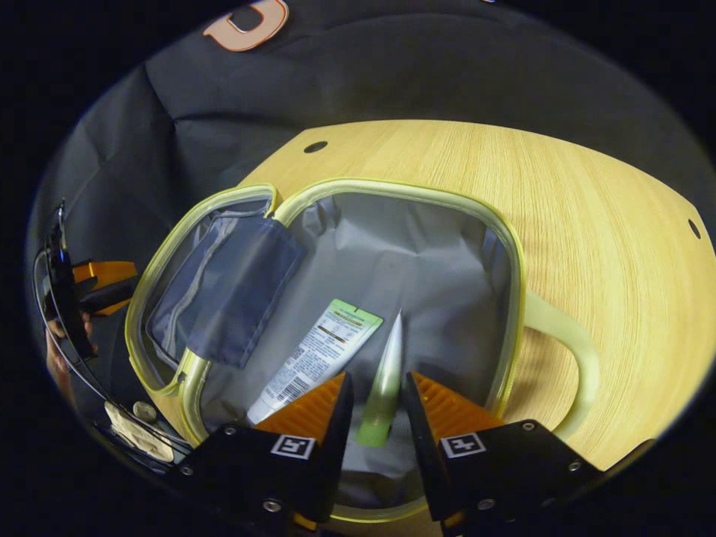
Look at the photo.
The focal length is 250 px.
Input: is pixel (434, 251) nearer to camera compared to the flat white tube near (317, 353)
Return a boolean.
Output: False
Input: Is the distance from the camera to the suitcase near (417, 262) smaller than the distance from the camera to the thin green tube near (383, 388)? Return a boolean.
Output: False
Input: Please report the distance between the lens and pixel (430, 410). (Unit: inches)
Output: Somewhere near 3.4 in.
Input: Tell me the distance from the viewpoint to pixel (385, 347). (Unit: inches)
Output: The camera is 6.6 in from pixel (385, 347).
Input: Determine the distance from pixel (527, 221) to pixel (430, 410). (Unit: inches)
Output: Roughly 9.8 in.
